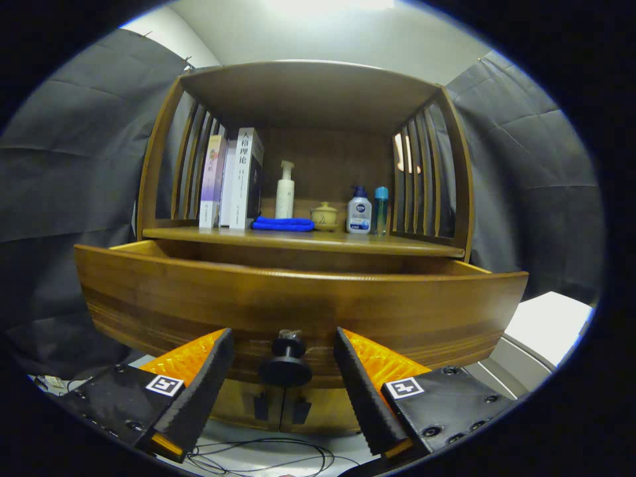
**Question:** Please determine how far apart the countertop at 299,240 and the drawer at 299,305 are. (Unit: centimeters) Round it.
**Answer:** 15cm.

**Question:** Please determine how far apart pixel 124,191 and pixel 245,163 are. (Unit: centimeters) Round it.
**Answer:** 66cm.

**Question:** Please determine how far apart pixel 153,120 and pixel 293,290 are. (Unit: centimeters) Round it.
**Answer:** 122cm.

**Question:** Please determine how far apart pixel 412,214 and pixel 283,99 are. (Unit: centimeters) Round it.
**Answer:** 46cm.

**Question:** For the drawer at 299,305 and the countertop at 299,240, which is farther from the camera?
**Answer:** The countertop.

**Question:** Distance from camera to pixel 283,99: does it exceed 90cm? True or false?
**Answer:** False.

**Question:** What is the distance between the camera and pixel 418,120? (Unit: centimeters) Round it.
**Answer:** 43cm.

**Question:** Find the distance between pixel 293,290 and the camera. (Unit: centimeters) Round it.
**Answer:** 15cm.

